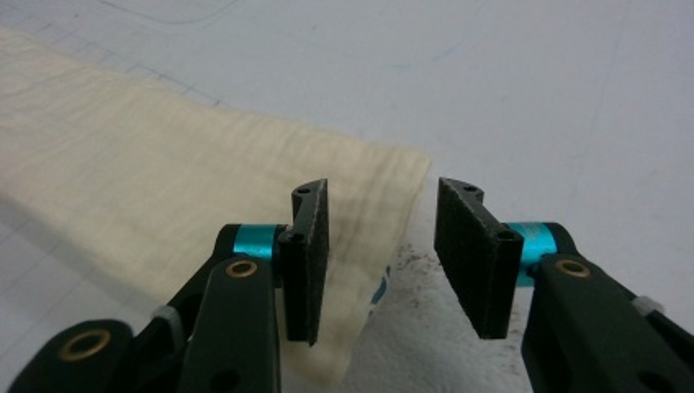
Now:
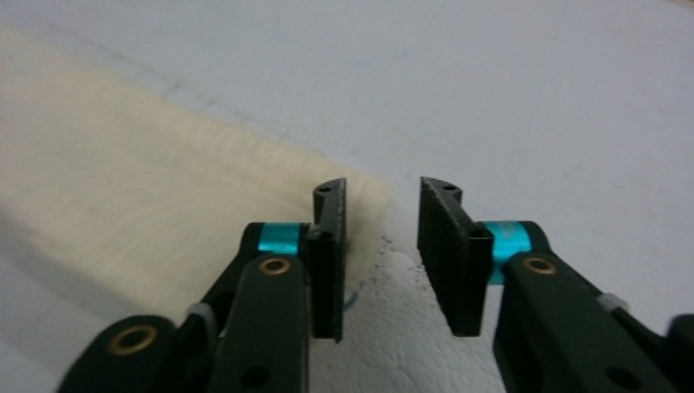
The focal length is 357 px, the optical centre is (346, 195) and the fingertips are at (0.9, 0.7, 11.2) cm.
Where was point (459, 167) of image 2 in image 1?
[509, 173]
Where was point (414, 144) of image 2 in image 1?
[458, 149]
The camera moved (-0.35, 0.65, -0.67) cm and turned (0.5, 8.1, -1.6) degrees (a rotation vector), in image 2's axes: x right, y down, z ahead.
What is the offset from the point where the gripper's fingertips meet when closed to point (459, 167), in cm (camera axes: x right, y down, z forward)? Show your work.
Match in image 1: (509, 173)
Lens distortion: small
Without the rotation = (509, 173) rotated by (-0.5, -8.1, 1.6) degrees = (452, 181)
Shift in y = 181 − 167 = 14 px
Pixels from centre = 181 − 195 = -14 px
Depth = (focal length × move down − pixels from centre × move ahead) / shift = (357 × 0.65 − (-14) × (-0.67)) / 14 = (232.05 − 9.38) / 14 = 222.67 / 14 = 15.9 cm
Right of the camera = (x − centre x) × depth / focal length = (459 − 346) × 15.9 / 357 = 5.0 cm
Down from the camera = (y − centre y) × depth / focal length = (167 − 195) × 15.9 / 357 = -1.2 cm
Offset = (right, down, depth) − fingertips = (5.0, -1.2, 15.9) − (0.9, 0.7, 11.2) = (4.1, -1.9, 4.7) cm
Would the fingertips close on that exact spot? no
